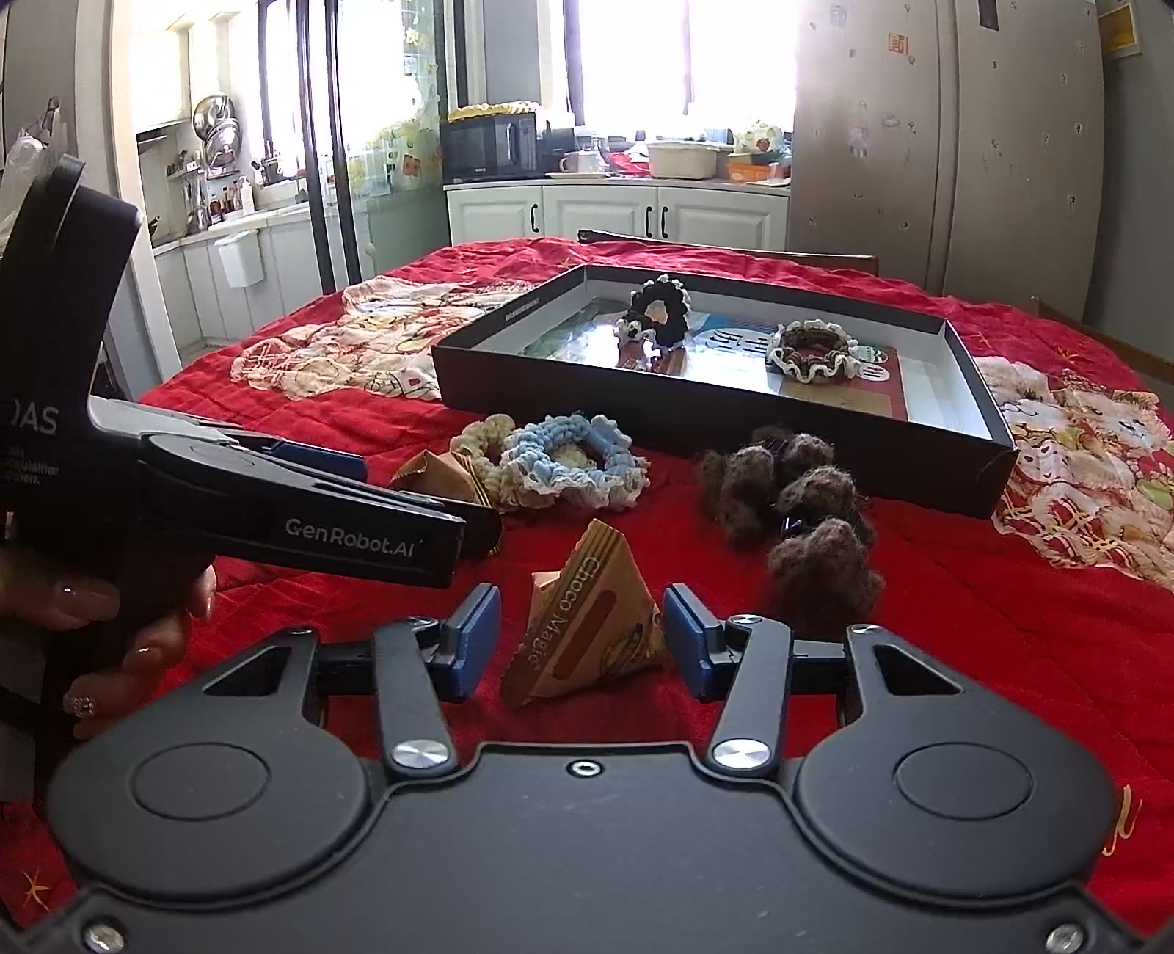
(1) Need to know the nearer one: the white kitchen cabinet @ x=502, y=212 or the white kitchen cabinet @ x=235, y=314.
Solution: the white kitchen cabinet @ x=502, y=212
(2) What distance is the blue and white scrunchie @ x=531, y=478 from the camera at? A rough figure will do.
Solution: approximately 9 inches
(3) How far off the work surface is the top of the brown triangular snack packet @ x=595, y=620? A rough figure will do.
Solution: approximately 2 inches
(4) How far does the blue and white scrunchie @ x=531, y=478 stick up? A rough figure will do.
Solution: approximately 1 inch
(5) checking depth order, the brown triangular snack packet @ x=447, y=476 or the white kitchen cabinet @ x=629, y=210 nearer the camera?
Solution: the brown triangular snack packet
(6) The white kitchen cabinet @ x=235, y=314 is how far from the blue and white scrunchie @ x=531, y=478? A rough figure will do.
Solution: approximately 132 inches
